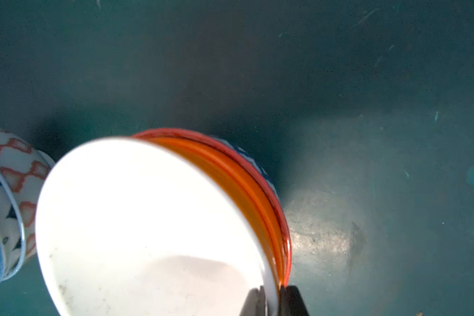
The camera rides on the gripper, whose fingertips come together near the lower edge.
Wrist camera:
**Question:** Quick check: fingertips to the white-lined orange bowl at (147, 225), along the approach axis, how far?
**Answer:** 38 mm

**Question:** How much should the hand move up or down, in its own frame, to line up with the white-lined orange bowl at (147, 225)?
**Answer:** up: 9 mm

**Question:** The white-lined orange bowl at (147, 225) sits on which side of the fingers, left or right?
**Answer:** left

